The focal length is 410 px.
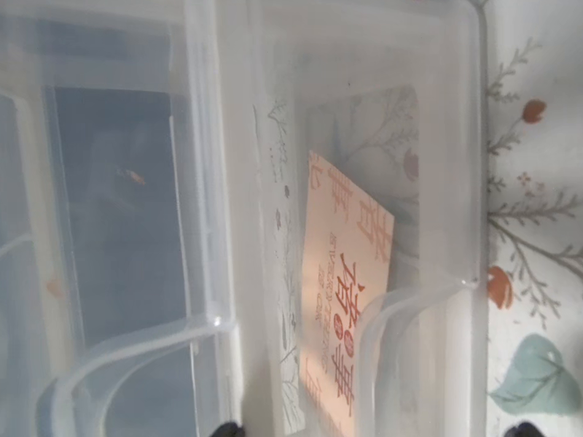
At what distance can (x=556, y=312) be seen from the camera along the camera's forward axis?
90 millimetres

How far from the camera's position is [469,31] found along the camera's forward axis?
0.107 meters

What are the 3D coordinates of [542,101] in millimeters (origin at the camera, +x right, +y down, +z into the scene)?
(60, -26, 88)

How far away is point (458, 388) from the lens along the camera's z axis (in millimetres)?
121

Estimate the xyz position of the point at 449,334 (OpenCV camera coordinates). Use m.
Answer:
(0.050, 0.034, 0.122)

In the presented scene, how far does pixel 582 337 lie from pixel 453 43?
80 mm

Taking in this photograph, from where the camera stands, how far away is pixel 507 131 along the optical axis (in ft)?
0.328

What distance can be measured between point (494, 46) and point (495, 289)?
0.063m

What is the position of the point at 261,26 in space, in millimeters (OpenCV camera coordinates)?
(-6, -40, 95)

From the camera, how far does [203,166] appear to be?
9.8 cm

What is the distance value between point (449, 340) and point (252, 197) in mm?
75

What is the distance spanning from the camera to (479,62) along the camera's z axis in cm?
10.7

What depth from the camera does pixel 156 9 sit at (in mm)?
100

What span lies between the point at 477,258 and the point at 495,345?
0.026 meters

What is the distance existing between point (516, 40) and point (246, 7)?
66 mm

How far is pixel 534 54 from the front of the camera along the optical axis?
0.089m

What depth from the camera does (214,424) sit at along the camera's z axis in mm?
230

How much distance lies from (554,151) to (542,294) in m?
0.034
